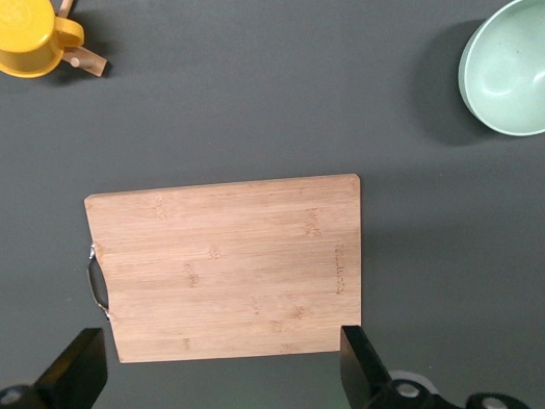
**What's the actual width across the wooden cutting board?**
It measures about 32.5cm.

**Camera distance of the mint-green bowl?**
That's 43.8cm.

